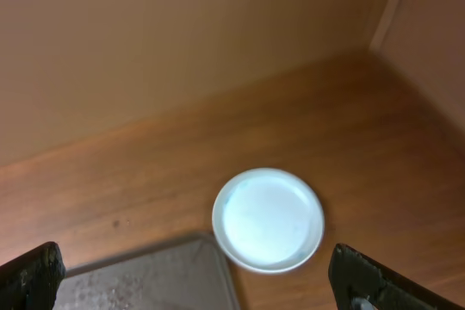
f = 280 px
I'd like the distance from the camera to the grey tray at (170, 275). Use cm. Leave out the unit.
48.5
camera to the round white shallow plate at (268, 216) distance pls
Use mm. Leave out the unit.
504
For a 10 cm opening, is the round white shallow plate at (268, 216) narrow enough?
no
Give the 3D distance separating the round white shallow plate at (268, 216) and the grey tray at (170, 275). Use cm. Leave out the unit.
20.3
